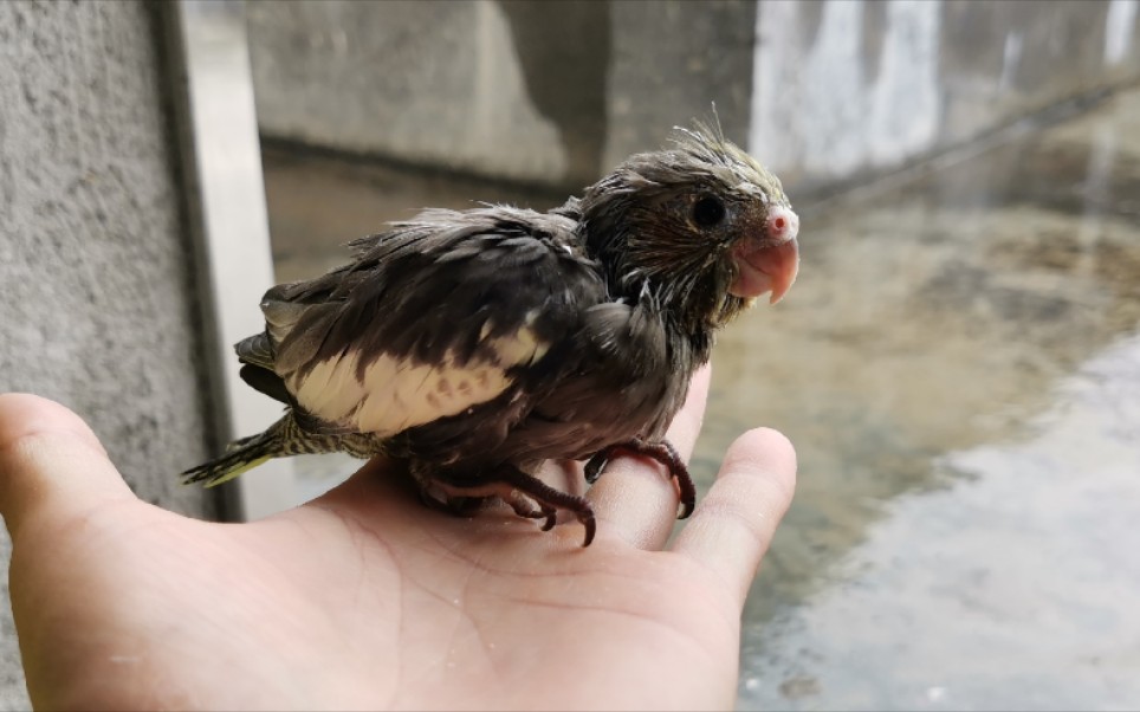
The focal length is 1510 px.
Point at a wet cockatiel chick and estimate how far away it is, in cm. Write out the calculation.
Position in the image: (524, 328)
Edges: (183, 474), (794, 228)
Apparent size = √((794 - 183)² + (474 - 228)²) = 659 px
Physical size ≈ 12.0 cm
Depth = focal length · physical size / apparent size = 1510 · 12.0 / 659 = 27.5 cm
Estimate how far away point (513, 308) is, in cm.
26.1
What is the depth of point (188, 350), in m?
0.34
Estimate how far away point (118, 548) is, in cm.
23.5
